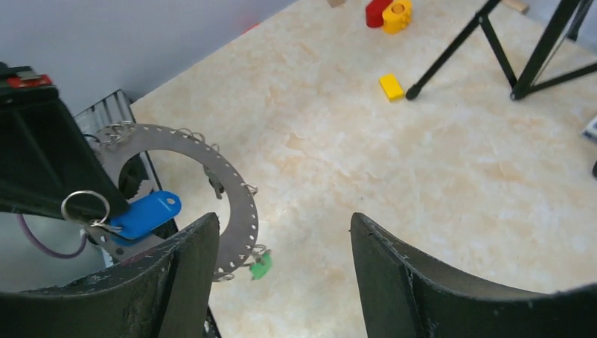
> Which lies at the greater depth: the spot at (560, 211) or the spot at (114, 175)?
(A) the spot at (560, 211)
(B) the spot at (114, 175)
(A) the spot at (560, 211)
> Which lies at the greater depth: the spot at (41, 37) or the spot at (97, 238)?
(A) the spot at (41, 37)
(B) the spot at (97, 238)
(A) the spot at (41, 37)
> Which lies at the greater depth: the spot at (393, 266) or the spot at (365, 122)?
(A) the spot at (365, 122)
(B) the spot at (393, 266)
(A) the spot at (365, 122)
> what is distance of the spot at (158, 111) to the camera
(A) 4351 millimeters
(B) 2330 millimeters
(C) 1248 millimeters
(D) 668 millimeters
(D) 668 millimeters
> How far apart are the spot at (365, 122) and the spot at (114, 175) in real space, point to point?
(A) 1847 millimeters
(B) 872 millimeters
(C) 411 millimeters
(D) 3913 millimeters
(C) 411 millimeters
